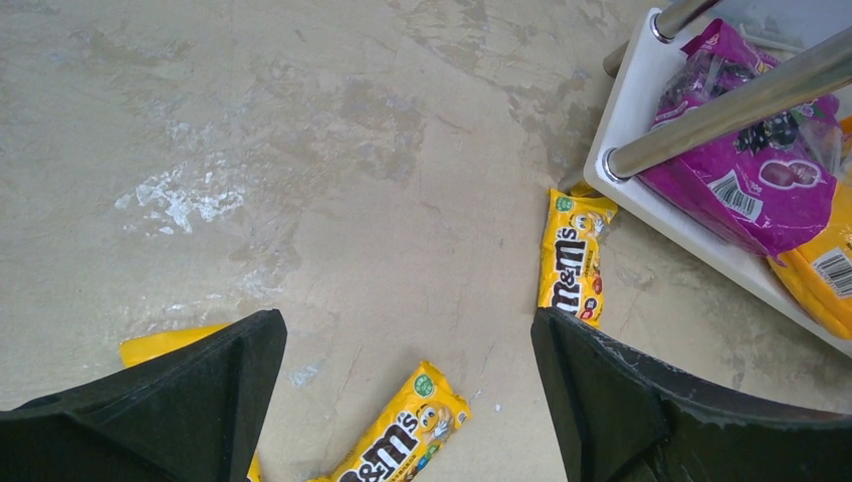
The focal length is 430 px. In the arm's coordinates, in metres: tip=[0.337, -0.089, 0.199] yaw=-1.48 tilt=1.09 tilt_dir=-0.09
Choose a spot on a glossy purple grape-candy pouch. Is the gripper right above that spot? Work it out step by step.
Glossy purple grape-candy pouch: pixel (750, 183)
Spot straight below the gripper: (338, 333)
Error right in the picture ≈ 0.297 m
Error up in the picture ≈ 0.115 m
Picture right, in the arm's axes = (cos(yaw), sin(yaw)) = (cos(-1.48), sin(-1.48)) = (0.091, -0.996)
Picture up, in the arm's axes = (-sin(yaw), cos(yaw)) = (0.996, 0.091)
Move = error right * picture right + error up * picture up = 0.297 * (0.091, -0.996) + 0.115 * (0.996, 0.091) = (0.142, -0.285) m
Goal = tip + move = (0.337, -0.089) + (0.142, -0.285) = (0.479, -0.374) m
Distance to move = sqrt(0.142^2 + (-0.285)^2) = 0.318 m
Lined up (within 0.02 m)? 0.318 >= 0.02, so no
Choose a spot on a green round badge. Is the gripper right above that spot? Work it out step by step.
Green round badge: pixel (424, 387)
Spot straight below the gripper: (338, 333)
Error right in the picture ≈ 0.059 m
Error up in the picture ≈ -0.037 m
Picture right, in the arm's axes = (cos(yaw), sin(yaw)) = (cos(-1.48), sin(-1.48)) = (0.091, -0.996)
Picture up, in the arm's axes = (-sin(yaw), cos(yaw)) = (0.996, 0.091)
Move = error right * picture right + error up * picture up = 0.059 * (0.091, -0.996) + (-0.037) * (0.996, 0.091) = (-0.031, -0.062) m
Goal = tip + move = (0.337, -0.089) + (-0.031, -0.062) = (0.306, -0.151) m
Distance to move = sqrt((-0.031)^2 + (-0.062)^2) = 0.069 m
Lined up (within 0.02 m)? 0.069 >= 0.02, so no
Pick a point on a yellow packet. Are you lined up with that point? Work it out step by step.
Yellow packet: pixel (581, 215)
Spot straight below the gripper: (338, 333)
Error right in the picture ≈ 0.197 m
Error up in the picture ≈ 0.101 m
Picture right, in the arm's axes = (cos(yaw), sin(yaw)) = (cos(-1.48), sin(-1.48)) = (0.091, -0.996)
Picture up, in the arm's axes = (-sin(yaw), cos(yaw)) = (0.996, 0.091)
Move = error right * picture right + error up * picture up = 0.197 * (0.091, -0.996) + 0.101 * (0.996, 0.091) = (0.119, -0.187) m
Goal = tip + move = (0.337, -0.089) + (0.119, -0.187) = (0.456, -0.276) m
Distance to move = sqrt(0.119^2 + (-0.187)^2) = 0.222 m
Lined up (within 0.02 m)? 0.222 >= 0.02, so no
